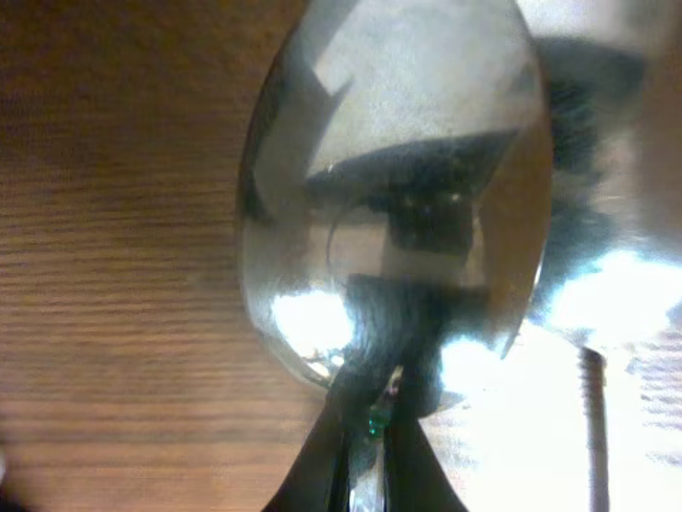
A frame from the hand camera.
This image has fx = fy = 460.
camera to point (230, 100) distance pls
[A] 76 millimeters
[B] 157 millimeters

[A] 76 millimeters

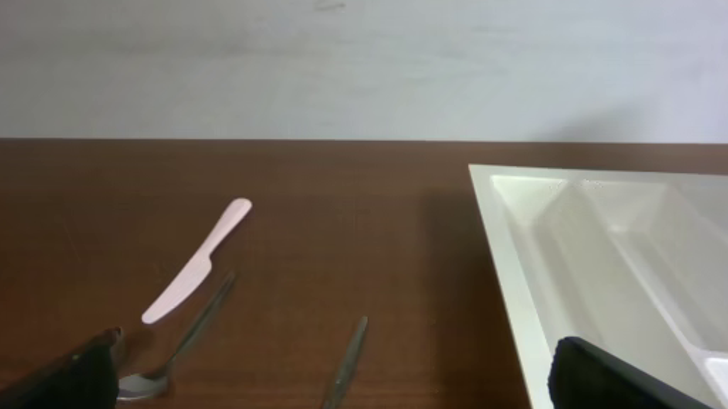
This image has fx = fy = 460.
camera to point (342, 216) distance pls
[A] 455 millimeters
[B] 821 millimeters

[A] 455 millimeters

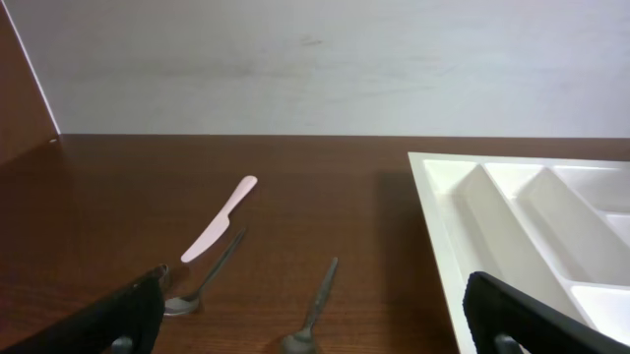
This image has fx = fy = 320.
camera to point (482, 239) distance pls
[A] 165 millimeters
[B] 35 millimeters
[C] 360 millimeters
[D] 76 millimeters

[C] 360 millimeters

